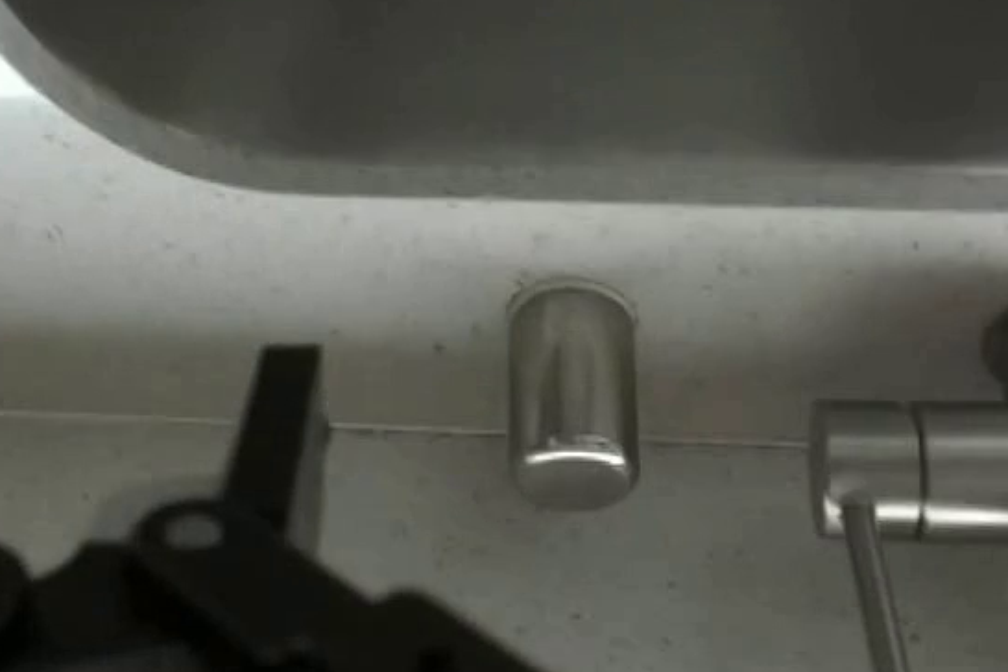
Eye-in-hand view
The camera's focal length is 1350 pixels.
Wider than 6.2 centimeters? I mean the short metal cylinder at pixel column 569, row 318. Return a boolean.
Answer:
false
